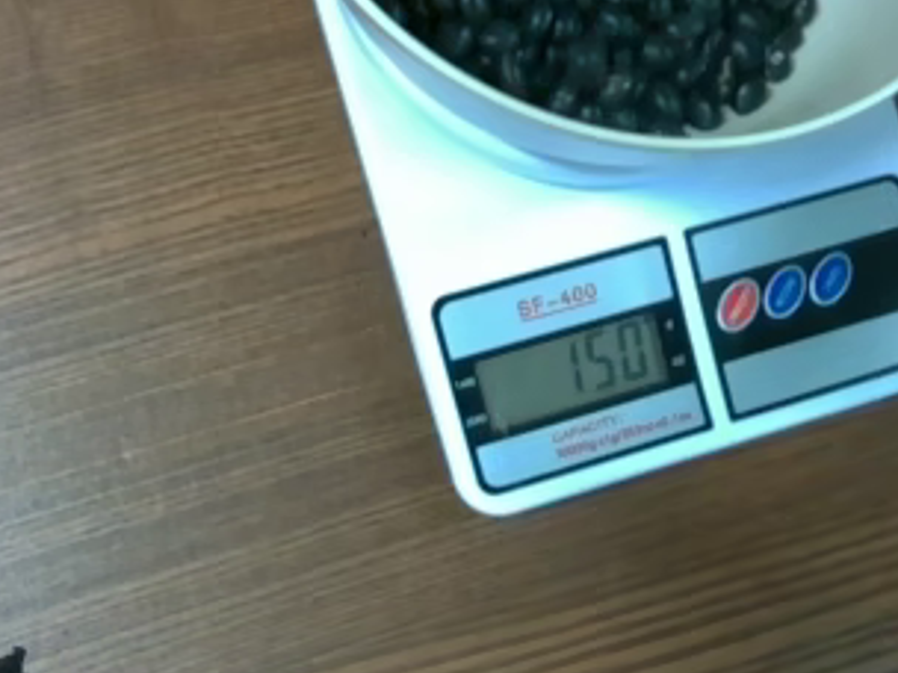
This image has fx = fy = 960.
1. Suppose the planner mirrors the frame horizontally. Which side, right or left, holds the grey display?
left
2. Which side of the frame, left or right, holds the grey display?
right
